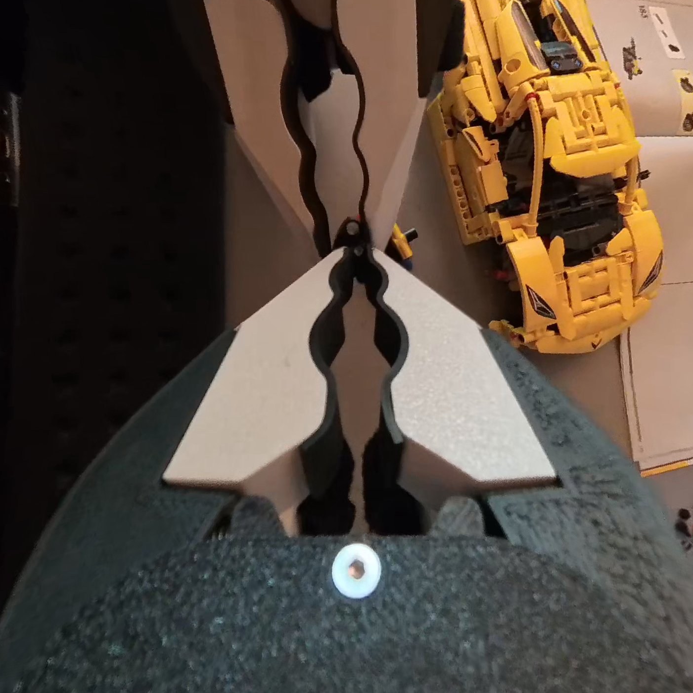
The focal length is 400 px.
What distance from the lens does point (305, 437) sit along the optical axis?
7.3cm

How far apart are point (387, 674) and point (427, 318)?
0.225 feet

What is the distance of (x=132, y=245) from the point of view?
0.211m

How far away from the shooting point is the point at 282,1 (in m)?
0.131

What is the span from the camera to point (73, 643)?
5.0 centimetres

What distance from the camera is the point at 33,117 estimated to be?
0.198m

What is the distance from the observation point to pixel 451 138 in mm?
252

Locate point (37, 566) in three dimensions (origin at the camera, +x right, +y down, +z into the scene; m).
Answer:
(-0.041, 0.028, 0.060)

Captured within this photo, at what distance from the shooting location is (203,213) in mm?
221

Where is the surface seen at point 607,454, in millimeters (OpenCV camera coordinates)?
(45, 17, 69)

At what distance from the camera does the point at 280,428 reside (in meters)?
0.075

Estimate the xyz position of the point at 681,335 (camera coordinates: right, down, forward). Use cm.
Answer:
(27.4, -1.2, 31.4)

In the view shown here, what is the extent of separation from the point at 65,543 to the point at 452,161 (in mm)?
276

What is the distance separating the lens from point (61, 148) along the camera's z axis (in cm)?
20.1
